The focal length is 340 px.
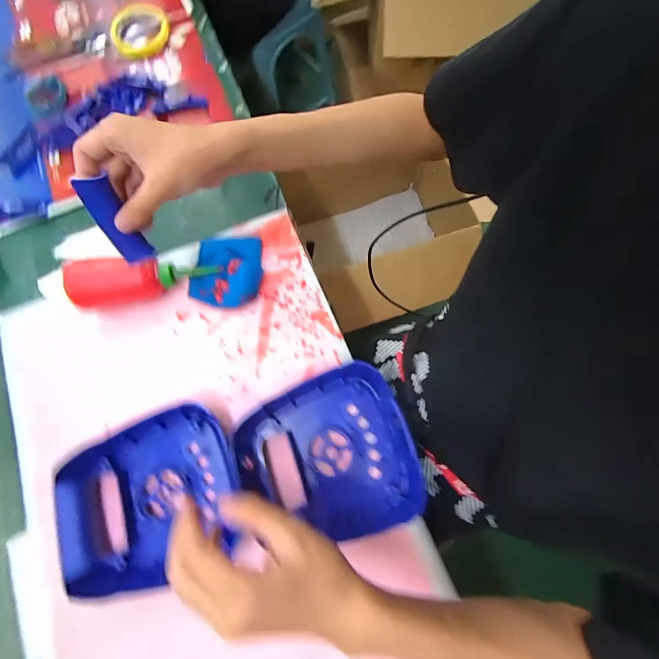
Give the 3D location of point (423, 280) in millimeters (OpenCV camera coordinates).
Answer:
(258, -135, 929)

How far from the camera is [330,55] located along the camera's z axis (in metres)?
1.29

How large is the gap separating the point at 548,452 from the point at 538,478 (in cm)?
3.3

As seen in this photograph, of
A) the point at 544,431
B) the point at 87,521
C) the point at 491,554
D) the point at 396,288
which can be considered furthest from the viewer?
the point at 396,288

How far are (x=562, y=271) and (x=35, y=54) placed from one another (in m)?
0.82

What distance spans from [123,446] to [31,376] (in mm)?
167

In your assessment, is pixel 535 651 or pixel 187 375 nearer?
pixel 535 651

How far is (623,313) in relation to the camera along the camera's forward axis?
12.70 inches

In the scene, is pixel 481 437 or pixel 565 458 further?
pixel 481 437

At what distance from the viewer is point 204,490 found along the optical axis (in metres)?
0.37

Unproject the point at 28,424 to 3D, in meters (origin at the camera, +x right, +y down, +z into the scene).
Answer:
(-0.362, 0.114, 0.407)

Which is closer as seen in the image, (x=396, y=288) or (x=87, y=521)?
(x=87, y=521)

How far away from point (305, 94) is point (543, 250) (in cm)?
142.1

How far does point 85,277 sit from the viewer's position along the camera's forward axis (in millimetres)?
392

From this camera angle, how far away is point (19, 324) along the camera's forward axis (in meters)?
0.44

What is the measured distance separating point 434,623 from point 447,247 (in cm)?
82.3

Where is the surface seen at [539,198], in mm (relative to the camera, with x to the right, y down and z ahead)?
(195, -121, 315)

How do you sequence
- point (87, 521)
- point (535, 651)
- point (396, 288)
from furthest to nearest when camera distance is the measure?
1. point (396, 288)
2. point (87, 521)
3. point (535, 651)

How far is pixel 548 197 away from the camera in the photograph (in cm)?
31.1

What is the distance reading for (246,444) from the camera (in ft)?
1.19

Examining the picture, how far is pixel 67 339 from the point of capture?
435 mm

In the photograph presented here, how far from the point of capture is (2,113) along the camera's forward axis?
55.4cm

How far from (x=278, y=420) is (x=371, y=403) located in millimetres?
108
